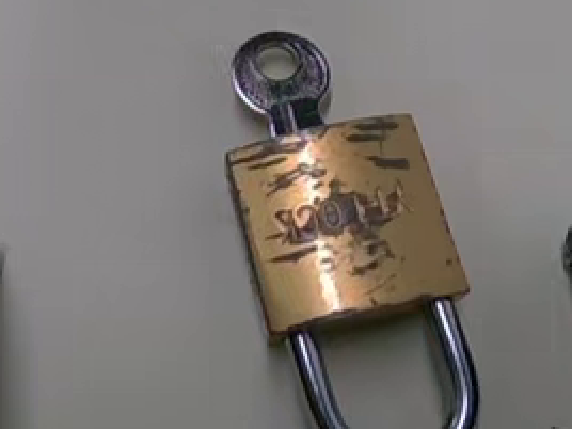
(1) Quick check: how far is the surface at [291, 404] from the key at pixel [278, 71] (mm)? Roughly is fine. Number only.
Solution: 44
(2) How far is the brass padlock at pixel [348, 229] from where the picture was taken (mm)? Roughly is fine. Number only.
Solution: 98
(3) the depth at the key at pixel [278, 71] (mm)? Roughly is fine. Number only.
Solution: 113
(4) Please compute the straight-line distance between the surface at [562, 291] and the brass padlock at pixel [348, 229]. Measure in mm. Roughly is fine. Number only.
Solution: 28
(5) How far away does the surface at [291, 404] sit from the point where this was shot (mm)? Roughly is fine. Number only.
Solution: 98
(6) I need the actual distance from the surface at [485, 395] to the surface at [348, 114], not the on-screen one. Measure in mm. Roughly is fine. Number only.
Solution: 39
